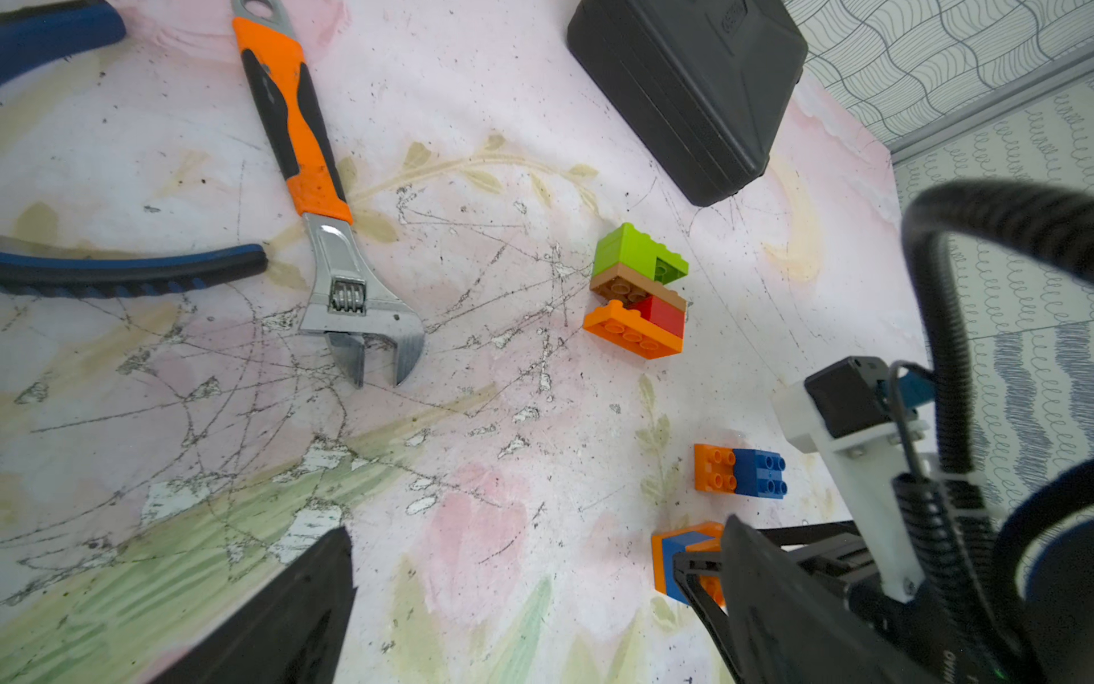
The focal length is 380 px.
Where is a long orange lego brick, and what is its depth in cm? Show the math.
Position in the image: (617, 324)
Edge pixels: (593, 311), (677, 353)
Apparent span = √((677 − 593)² + (353 − 311)²) = 94 px
Real span ≈ 6.5 cm
Distance from the camera = focal length × real span ÷ apparent span = 380 × 6.5 ÷ 94 = 26.3 cm
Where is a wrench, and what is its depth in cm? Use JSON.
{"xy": [355, 309], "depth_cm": 18.7}
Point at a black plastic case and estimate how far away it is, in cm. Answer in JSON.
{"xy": [693, 65], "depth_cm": 28.1}
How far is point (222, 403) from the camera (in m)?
0.164
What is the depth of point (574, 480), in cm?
23.9
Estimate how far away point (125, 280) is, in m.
0.144
